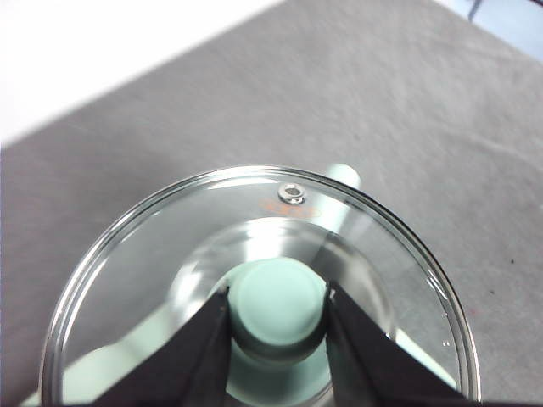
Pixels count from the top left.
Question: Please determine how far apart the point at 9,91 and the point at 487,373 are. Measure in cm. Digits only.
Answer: 59.4

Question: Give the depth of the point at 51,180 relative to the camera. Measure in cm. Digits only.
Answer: 45.2

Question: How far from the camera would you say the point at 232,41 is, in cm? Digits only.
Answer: 60.2

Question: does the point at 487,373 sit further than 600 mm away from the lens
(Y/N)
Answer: N

